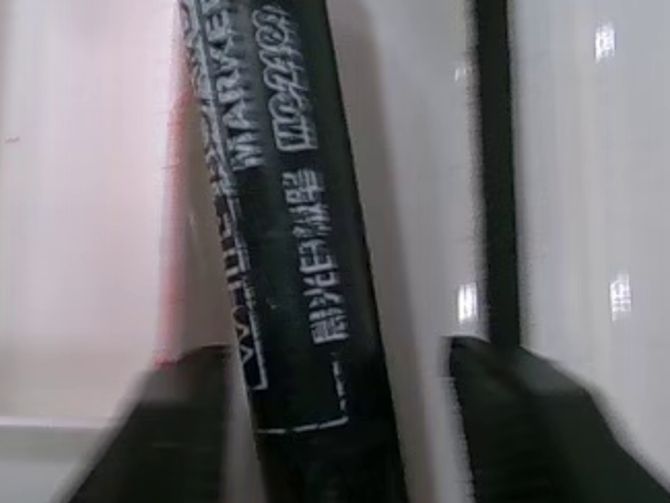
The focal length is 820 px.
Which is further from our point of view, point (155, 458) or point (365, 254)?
point (365, 254)

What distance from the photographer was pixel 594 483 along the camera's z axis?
0.07 metres

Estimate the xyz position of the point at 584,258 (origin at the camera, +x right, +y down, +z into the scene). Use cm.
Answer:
(3.7, 0.1, 12.6)

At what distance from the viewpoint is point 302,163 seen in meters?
0.10

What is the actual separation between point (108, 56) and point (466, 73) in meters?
0.06

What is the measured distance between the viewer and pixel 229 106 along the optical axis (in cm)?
10.2

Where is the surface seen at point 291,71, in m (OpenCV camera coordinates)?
(-0.005, -0.022, 0.101)

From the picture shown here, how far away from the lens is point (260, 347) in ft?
0.33

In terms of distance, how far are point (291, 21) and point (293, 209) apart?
0.075 feet

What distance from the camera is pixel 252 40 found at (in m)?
0.10

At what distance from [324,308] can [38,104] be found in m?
0.06

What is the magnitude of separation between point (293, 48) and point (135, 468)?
0.06 meters

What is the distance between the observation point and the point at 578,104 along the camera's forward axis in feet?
0.43

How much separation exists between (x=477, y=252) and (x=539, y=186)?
0.56 inches

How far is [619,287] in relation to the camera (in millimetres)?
122

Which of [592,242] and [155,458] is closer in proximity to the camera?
[155,458]

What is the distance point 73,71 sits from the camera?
0.432ft

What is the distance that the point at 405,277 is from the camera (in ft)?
0.42

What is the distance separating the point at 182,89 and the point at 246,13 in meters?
0.04

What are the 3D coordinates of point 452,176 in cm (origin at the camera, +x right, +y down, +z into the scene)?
(1.9, -1.2, 13.4)
